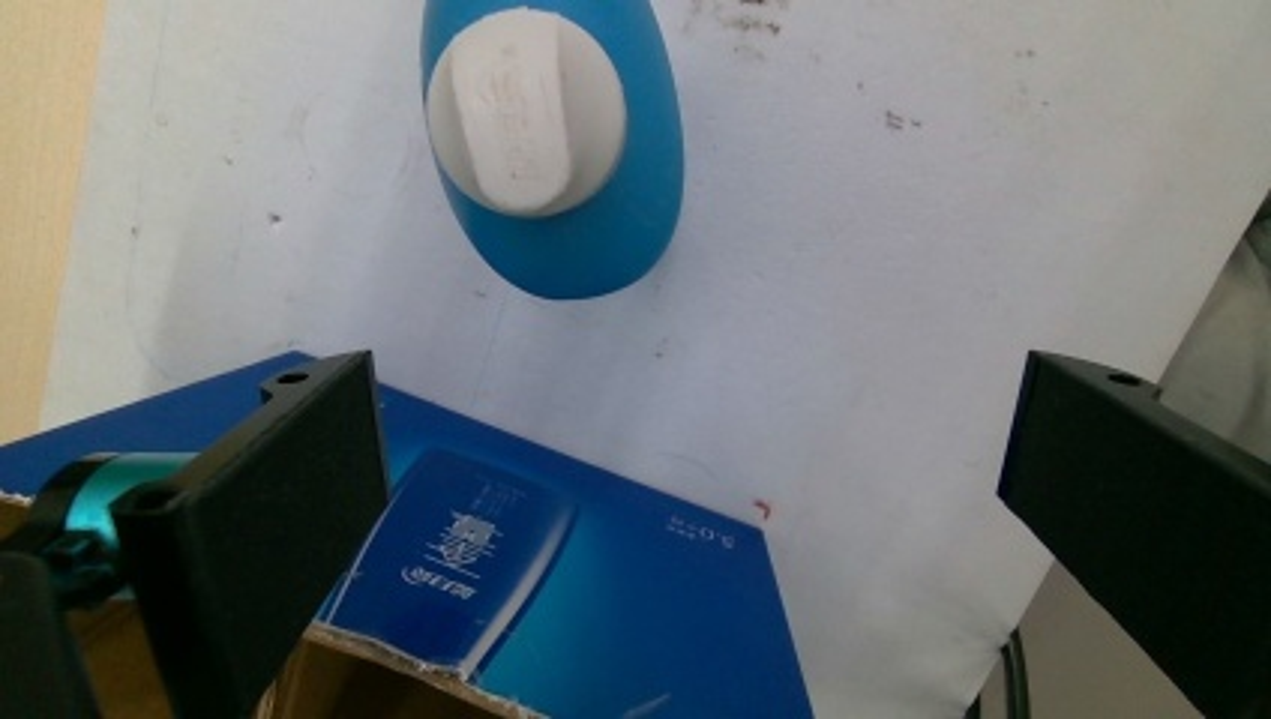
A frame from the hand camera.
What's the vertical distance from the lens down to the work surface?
The camera is at 30.1 centimetres.
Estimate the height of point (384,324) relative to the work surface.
Its height is 0.0 centimetres.
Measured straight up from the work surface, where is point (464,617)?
Its height is 14.1 centimetres.
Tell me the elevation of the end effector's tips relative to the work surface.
I'd estimate 19.2 centimetres.
